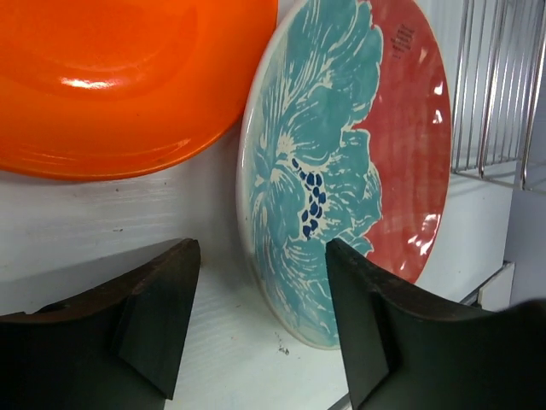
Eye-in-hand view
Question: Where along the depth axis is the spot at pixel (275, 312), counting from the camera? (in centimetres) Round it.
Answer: ~15 cm

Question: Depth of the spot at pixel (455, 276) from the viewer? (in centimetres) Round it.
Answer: ~41 cm

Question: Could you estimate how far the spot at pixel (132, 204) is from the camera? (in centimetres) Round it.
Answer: ~13 cm

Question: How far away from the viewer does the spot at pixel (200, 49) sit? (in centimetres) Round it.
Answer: ~13 cm

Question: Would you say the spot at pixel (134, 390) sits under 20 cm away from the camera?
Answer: Yes

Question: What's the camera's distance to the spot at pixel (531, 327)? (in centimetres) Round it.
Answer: ~4 cm

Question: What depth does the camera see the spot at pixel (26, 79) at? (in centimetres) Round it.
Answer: ~10 cm

